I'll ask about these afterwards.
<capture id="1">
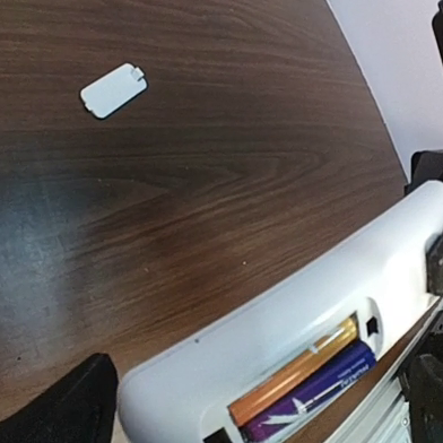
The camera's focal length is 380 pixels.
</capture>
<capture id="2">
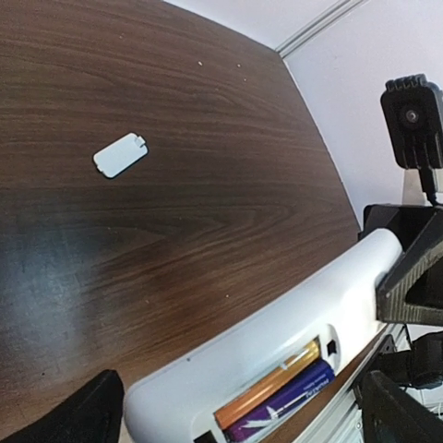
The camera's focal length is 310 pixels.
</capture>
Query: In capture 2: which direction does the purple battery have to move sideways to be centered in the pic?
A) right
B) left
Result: B
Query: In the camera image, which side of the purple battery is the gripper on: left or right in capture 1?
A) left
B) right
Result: A
